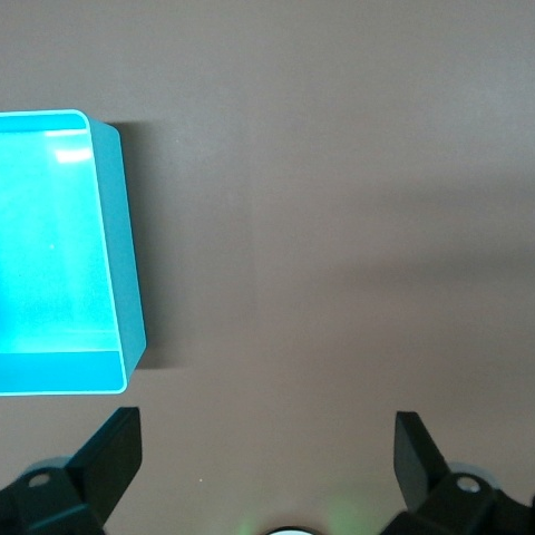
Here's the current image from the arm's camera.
the bin at (118, 269) position wrt fingertips:
Left 20.0 centimeters, up 3.5 centimeters, forward 35.1 centimeters.
